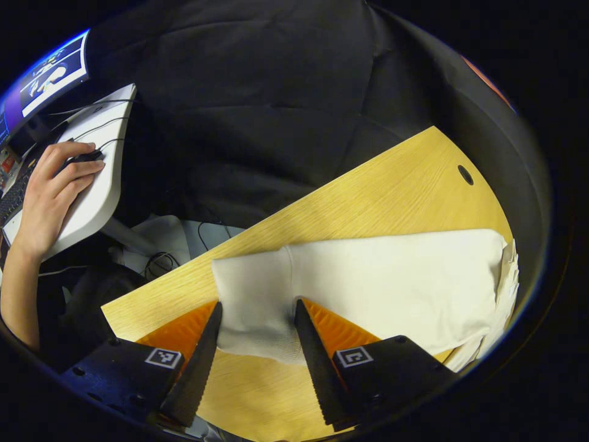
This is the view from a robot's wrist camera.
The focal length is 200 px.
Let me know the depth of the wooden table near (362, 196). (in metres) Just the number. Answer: 0.194
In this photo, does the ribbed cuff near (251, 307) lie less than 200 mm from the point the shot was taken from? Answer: Yes
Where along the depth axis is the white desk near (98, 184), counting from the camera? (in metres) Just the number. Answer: 0.142
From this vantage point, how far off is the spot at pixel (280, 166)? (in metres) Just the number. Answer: 0.758
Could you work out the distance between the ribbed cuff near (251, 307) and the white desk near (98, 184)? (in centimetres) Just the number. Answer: 23.7
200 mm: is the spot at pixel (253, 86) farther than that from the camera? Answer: Yes
